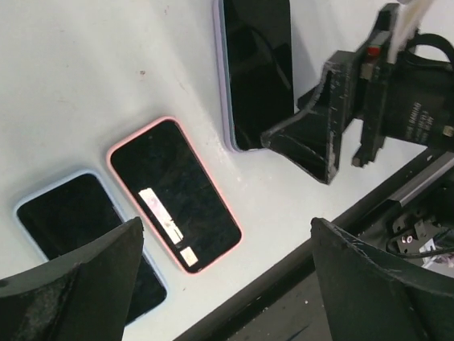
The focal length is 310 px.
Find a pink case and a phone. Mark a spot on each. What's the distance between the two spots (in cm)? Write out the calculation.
Pink case: pixel (157, 121), depth ≈ 27.9 cm
Phone: pixel (156, 164), depth ≈ 28.4 cm
Gap in the image plane ≈ 3.8 cm
Depth gap = 28.4 − 27.9 = 0.5 cm
Total distance = √(gap in the image plane² + depth gap²) = √(3.8² + 0.5²) = 3.8 cm
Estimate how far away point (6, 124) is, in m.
0.244
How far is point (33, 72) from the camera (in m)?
0.245
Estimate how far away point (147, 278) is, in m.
0.299
